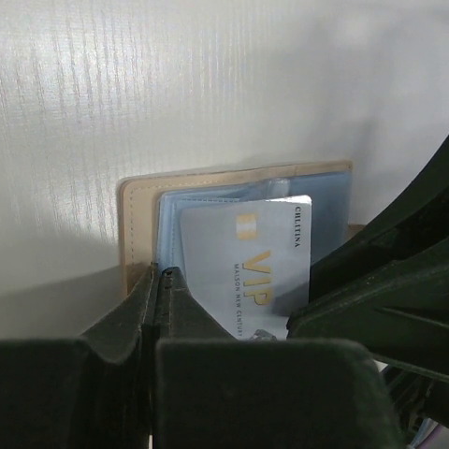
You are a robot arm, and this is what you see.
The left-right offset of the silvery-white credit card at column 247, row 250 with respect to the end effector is 3 centimetres to the right.
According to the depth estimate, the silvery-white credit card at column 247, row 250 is 15 centimetres from the camera.
